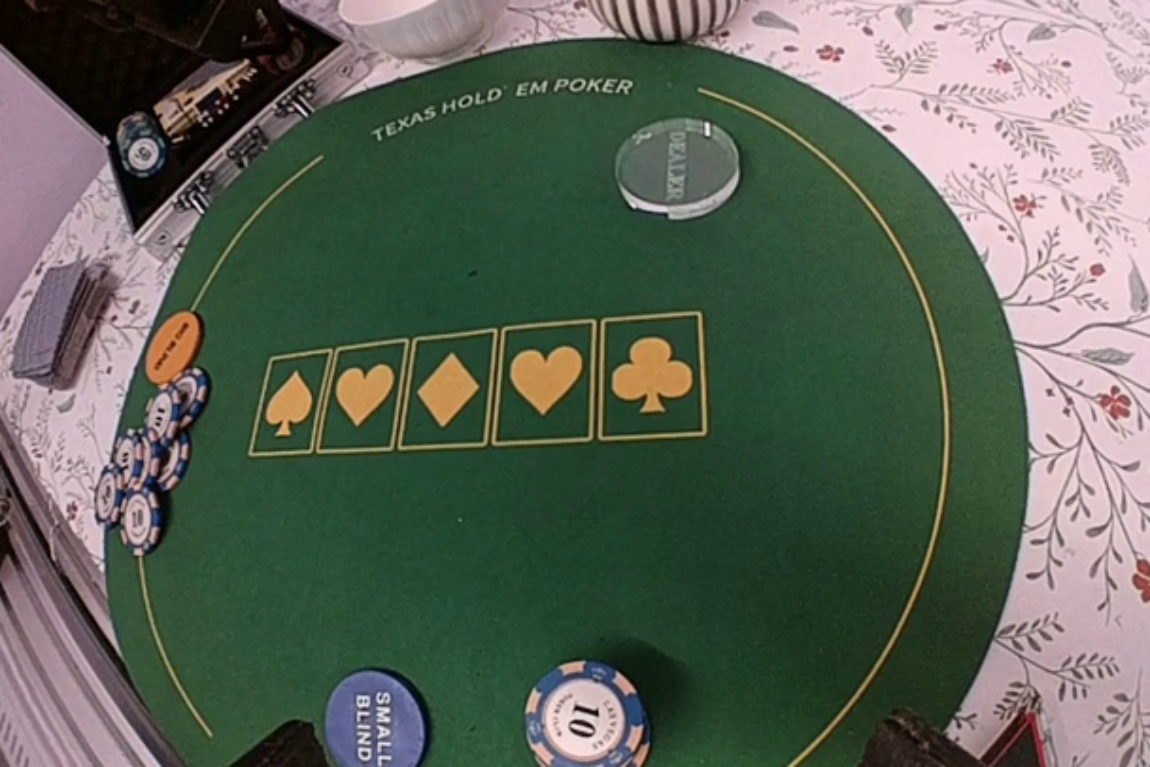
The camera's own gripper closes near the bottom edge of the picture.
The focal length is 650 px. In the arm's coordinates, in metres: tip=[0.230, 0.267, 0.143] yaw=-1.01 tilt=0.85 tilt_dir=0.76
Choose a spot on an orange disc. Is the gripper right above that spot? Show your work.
Orange disc: pixel (172, 354)
Going straight down, the gripper lands at: (679, 713)
Offset right in the picture ~ -0.287 m
Offset up in the picture ~ 0.186 m
Picture right, in the arm's axes = (cos(yaw), sin(yaw)) = (cos(-1.01), sin(-1.01)) = (0.532, -0.847)
Picture up, in the arm's axes = (-sin(yaw), cos(yaw)) = (0.847, 0.532)
Move = offset right * picture right + offset up * picture up = -0.287 * (0.532, -0.847) + 0.186 * (0.847, 0.532) = (0.005, 0.342) m
Target = tip + move = (0.230, 0.267) + (0.005, 0.342) = (0.235, 0.609) m
Length of the move = sqrt(0.005**2 + 0.342**2) = 0.342 m
Lined up (within 0.02 m)? 0.342 >= 0.02, so no
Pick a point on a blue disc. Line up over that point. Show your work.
Blue disc: pixel (372, 713)
Going straight down, the gripper lands at: (679, 713)
Offset right in the picture ~ -0.121 m
Offset up in the picture ~ -0.003 m
Picture right, in the arm's axes = (cos(yaw), sin(yaw)) = (cos(-1.01), sin(-1.01)) = (0.532, -0.847)
Picture up, in the arm's axes = (-sin(yaw), cos(yaw)) = (0.847, 0.532)
Move = offset right * picture right + offset up * picture up = -0.121 * (0.532, -0.847) + (-0.003) * (0.847, 0.532) = (-0.067, 0.101) m
Target = tip + move = (0.230, 0.267) + (-0.067, 0.101) = (0.163, 0.368) m
Length of the move = sqrt((-0.067)**2 + 0.101**2) = 0.121 m
Already lined up (within 0.02 m)? 0.121 >= 0.02, so no
